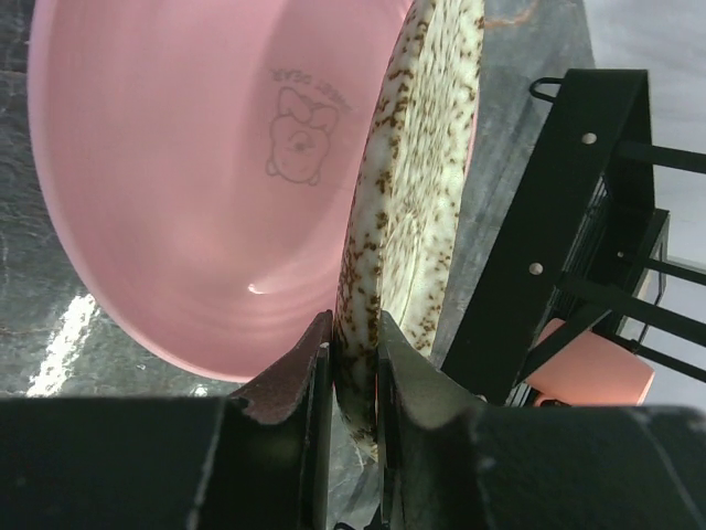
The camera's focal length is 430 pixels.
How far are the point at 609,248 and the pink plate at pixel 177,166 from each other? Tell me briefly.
52.0 cm or so.
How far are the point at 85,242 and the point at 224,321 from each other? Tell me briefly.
6.5 cm or so.
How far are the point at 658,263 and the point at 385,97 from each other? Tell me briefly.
50.8 cm or so.
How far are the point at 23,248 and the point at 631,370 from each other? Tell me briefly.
47.3 cm or so.
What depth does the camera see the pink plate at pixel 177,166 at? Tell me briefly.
About 14.8 cm from the camera.
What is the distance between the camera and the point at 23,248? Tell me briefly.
Looks like 12.7 cm.
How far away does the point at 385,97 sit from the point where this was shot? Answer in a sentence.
It's 10.2 cm away.
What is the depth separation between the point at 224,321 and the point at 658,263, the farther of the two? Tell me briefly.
31.4 cm behind.
